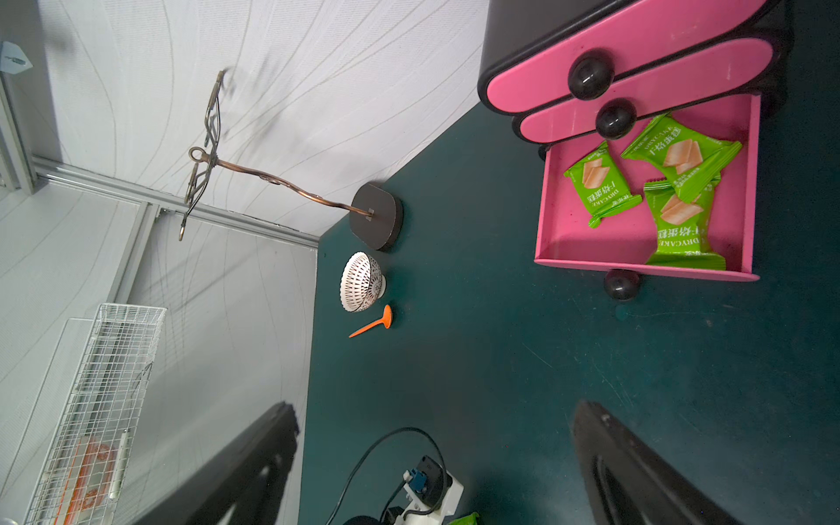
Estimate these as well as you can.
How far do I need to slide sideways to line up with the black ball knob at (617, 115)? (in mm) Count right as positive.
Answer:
157
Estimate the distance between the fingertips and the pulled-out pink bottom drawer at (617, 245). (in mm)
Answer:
302
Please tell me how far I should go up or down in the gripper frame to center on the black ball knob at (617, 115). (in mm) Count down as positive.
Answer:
-76
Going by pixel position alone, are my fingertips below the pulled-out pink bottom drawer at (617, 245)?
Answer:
yes
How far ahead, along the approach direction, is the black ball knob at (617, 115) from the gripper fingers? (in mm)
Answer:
210
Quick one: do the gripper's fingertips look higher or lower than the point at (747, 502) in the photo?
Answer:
higher
